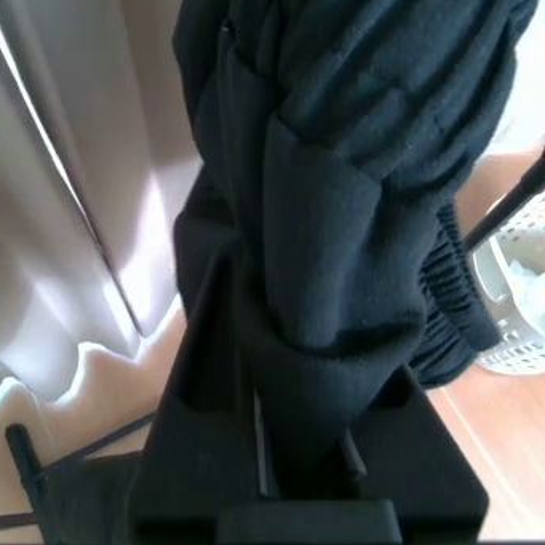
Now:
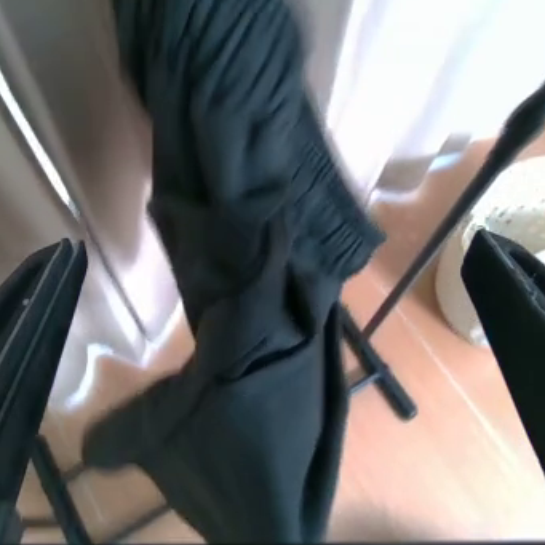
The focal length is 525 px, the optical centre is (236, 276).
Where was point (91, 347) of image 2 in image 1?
[84, 343]
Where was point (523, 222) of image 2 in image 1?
[531, 240]
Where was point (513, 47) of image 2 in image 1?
[538, 62]
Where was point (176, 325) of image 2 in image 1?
[170, 322]
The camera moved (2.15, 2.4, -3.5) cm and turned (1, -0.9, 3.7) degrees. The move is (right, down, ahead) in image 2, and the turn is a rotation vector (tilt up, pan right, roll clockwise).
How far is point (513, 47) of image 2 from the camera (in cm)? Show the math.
Same point in image 1: (538, 62)
Lens distortion: small
Without the rotation = (538, 62) rotated by (-1, 0.9, -3.7) degrees = (533, 51)
Disparity in x = 533 - 513 = 20 px
Pixels from centre = 533 - 236 = 297 px
Depth = (focal length * move right - pixels from centre * move ahead) / disparity = (525 * 2.15 - 297 * (-3.5)) / 20 = (1128.75 - (-1039.5)) / 20 = 2168.25 / 20 = 108.4 cm
